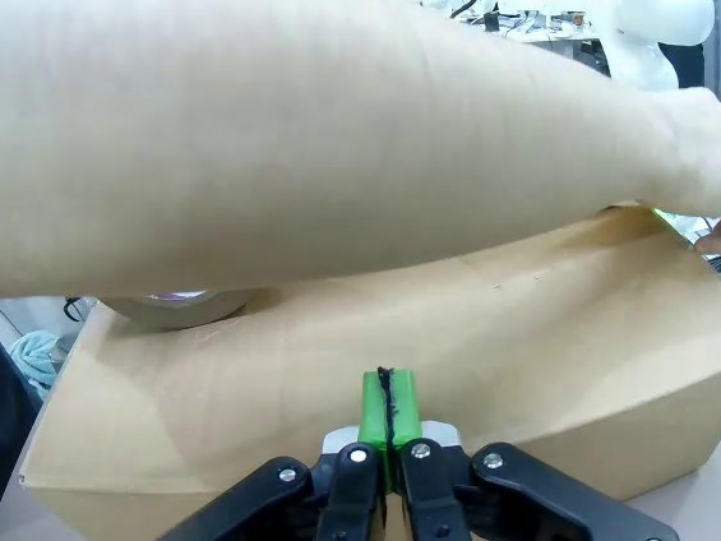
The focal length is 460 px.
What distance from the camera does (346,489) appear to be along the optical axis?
91 mm

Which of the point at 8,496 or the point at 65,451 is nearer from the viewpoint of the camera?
the point at 65,451

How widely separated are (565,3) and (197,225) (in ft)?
7.66

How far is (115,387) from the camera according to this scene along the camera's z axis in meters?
0.19

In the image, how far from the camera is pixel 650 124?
14.8cm

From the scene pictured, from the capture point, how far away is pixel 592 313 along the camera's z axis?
18.5cm

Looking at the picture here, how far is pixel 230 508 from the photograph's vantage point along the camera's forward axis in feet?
0.28

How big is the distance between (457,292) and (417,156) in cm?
12.0

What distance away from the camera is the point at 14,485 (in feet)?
0.89

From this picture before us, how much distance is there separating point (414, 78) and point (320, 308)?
146 millimetres

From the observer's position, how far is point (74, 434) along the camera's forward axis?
0.599 feet

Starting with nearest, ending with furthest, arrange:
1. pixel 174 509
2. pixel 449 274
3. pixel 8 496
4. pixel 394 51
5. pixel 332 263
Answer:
1. pixel 394 51
2. pixel 332 263
3. pixel 174 509
4. pixel 449 274
5. pixel 8 496

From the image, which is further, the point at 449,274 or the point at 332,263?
the point at 449,274

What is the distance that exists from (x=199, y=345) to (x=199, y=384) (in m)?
0.04

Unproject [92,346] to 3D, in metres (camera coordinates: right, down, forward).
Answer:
(-0.157, 0.045, 0.237)

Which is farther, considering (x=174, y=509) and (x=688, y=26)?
(x=688, y=26)

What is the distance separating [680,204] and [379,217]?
0.16 meters

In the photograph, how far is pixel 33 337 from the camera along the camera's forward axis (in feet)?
4.87

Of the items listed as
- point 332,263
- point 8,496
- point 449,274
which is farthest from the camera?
point 8,496

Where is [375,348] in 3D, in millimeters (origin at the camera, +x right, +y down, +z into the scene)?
(6, 32, 188)

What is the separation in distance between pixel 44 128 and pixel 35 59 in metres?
0.01

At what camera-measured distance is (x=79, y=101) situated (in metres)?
0.07

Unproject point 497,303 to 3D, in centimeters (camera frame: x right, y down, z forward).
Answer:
(6.2, 1.5, 20.2)
